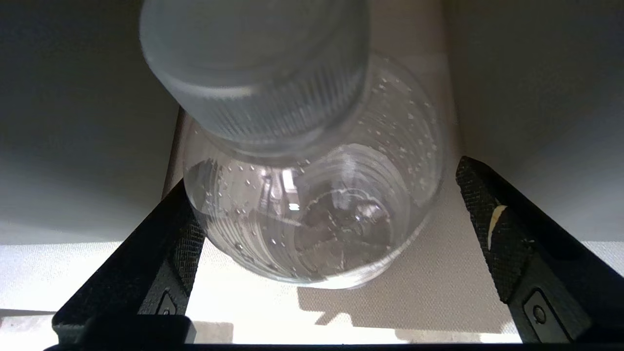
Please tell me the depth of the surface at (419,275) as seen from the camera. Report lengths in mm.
189 millimeters

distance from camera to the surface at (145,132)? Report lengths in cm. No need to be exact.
21 centimeters

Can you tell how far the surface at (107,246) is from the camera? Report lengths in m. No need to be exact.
0.23 meters

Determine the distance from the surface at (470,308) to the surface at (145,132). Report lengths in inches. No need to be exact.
9 inches

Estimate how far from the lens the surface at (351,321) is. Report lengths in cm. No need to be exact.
19 centimeters

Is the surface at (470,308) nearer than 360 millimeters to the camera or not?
yep

